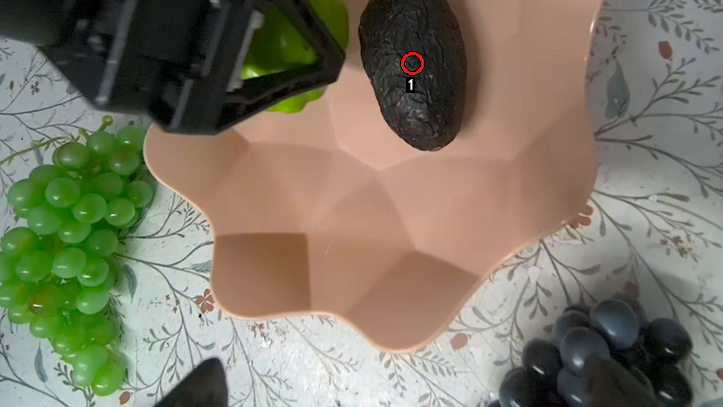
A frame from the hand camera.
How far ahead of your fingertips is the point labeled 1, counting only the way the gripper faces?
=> Roughly 146mm
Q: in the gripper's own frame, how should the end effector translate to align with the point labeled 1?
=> Left 1mm, then up 25mm
